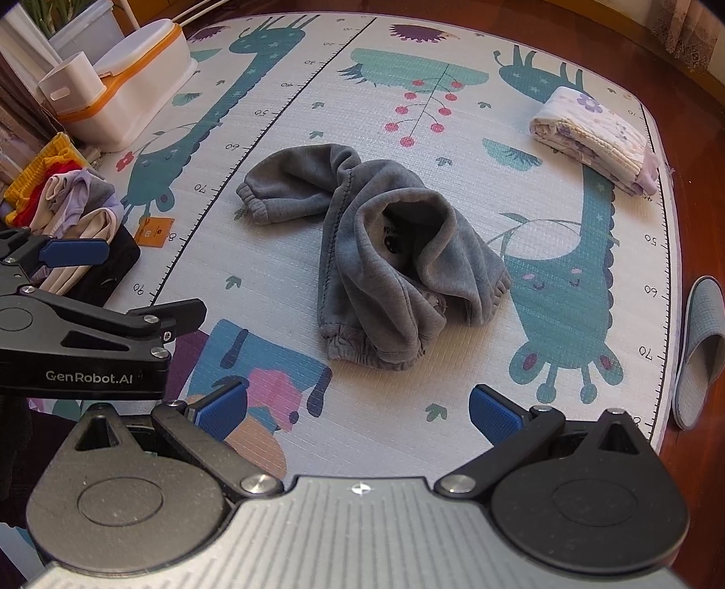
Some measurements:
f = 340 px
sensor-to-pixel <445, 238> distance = 12.3 inches
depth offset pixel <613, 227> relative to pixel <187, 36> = -17.2 inches
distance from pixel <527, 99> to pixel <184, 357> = 30.2 inches
